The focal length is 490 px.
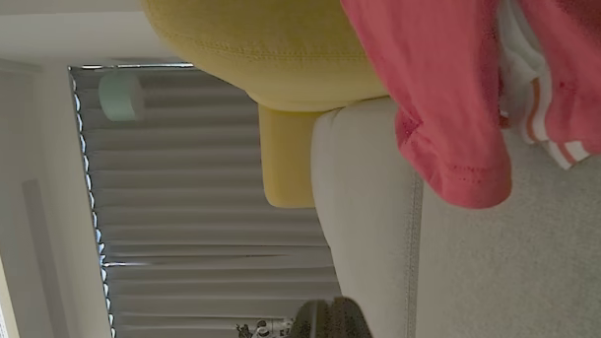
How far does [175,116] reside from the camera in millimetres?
3919

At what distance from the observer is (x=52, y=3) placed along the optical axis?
6.237ft

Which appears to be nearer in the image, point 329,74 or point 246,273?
point 329,74

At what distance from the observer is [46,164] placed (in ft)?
12.832

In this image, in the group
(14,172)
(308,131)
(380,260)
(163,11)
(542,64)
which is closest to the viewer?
(542,64)

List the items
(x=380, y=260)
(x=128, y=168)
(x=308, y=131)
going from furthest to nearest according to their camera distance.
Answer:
(x=128, y=168), (x=308, y=131), (x=380, y=260)

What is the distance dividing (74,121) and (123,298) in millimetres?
1443

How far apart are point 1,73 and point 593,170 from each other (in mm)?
3948

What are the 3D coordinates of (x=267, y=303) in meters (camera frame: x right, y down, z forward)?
(-0.287, 1.136, 4.042)

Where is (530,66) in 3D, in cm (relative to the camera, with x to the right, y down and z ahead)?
(8.5, -3.7, 18.5)

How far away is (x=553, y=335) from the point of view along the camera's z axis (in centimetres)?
19.4

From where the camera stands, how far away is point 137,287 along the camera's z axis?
4029mm

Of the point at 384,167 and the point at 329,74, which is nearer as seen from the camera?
the point at 329,74

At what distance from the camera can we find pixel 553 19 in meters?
0.166

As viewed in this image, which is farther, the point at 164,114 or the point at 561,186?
the point at 164,114

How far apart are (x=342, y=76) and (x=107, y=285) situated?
3.934 meters

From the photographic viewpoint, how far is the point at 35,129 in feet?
12.680

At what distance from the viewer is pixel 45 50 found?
296.5 cm

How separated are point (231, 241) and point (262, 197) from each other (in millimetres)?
452

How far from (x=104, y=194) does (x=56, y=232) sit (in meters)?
0.501

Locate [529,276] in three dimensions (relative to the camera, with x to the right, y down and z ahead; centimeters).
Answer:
(10.6, 4.9, 21.5)

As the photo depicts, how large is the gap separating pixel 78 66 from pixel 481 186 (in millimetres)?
4087

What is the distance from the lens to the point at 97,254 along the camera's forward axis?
13.040 ft
